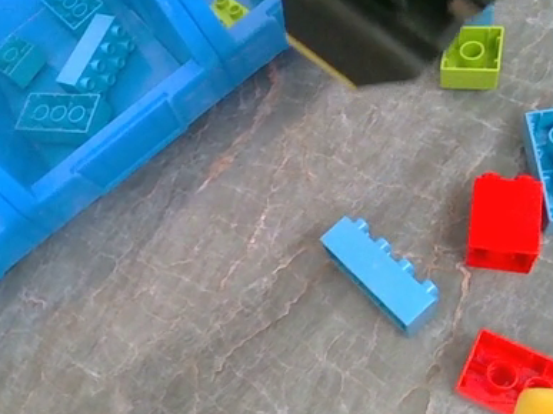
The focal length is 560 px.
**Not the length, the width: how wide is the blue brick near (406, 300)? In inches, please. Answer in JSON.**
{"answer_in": 0.9}

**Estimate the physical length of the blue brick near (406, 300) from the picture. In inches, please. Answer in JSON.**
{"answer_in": 2.6}

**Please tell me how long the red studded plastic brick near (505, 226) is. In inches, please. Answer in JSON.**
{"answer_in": 1.9}

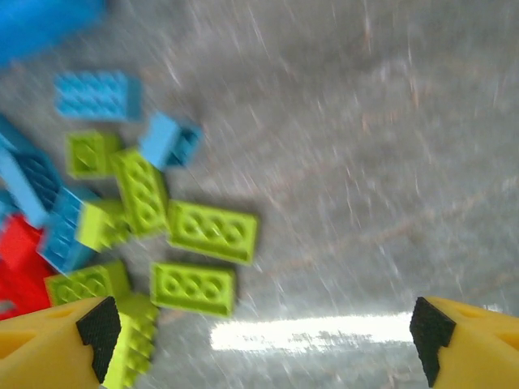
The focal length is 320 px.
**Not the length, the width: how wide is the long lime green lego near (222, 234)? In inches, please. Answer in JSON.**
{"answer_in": 1.3}

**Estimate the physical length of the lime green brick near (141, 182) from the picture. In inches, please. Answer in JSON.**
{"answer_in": 2.6}

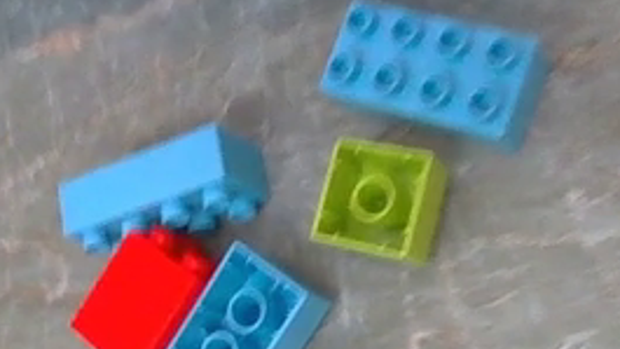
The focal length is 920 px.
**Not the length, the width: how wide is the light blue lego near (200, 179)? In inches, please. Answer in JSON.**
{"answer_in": 1.1}

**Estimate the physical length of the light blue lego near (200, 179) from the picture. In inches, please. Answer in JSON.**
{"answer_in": 2.8}

